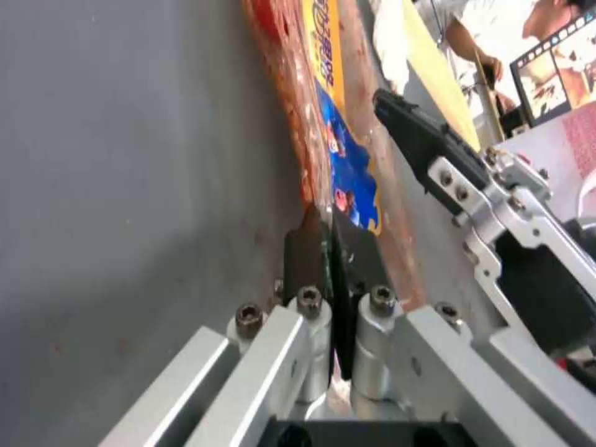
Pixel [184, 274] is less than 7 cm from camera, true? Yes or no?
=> No.
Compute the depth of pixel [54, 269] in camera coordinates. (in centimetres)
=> 8.5 cm.
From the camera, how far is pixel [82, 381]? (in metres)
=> 0.083 m.
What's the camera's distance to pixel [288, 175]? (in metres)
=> 0.172 m.
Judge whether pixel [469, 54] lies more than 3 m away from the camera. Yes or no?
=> No.
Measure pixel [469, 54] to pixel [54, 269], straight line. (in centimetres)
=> 207.3 cm.
